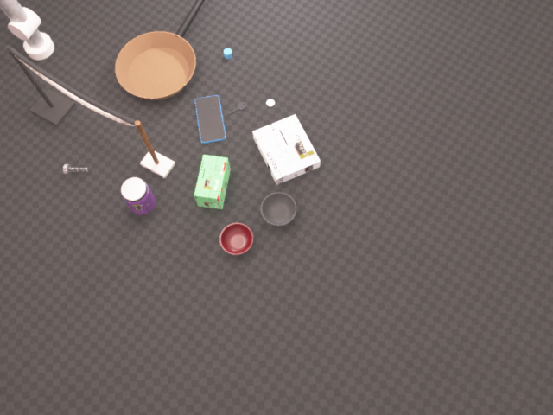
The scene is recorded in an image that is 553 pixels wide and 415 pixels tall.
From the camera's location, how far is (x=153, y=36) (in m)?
1.675

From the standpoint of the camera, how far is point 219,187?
1438 millimetres

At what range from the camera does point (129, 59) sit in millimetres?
1668

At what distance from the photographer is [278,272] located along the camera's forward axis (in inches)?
55.97

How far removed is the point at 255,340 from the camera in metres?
1.358

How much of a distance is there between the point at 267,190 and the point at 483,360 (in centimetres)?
69.6

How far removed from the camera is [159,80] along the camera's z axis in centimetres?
165.0

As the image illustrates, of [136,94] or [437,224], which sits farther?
[136,94]

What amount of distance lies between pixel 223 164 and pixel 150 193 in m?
0.206

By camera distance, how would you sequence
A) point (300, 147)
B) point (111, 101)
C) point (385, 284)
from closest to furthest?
point (385, 284) → point (300, 147) → point (111, 101)

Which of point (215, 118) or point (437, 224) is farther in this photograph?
point (215, 118)

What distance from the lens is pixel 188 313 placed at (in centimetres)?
138.7

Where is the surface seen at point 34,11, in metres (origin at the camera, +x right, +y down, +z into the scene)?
(-0.779, -0.631, 1.767)

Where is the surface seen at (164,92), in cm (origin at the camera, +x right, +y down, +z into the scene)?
(-33.4, -34.1, 163.3)

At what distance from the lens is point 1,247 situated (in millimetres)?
1465

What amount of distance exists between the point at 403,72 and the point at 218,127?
580 millimetres

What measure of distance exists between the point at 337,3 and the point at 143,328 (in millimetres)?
1155
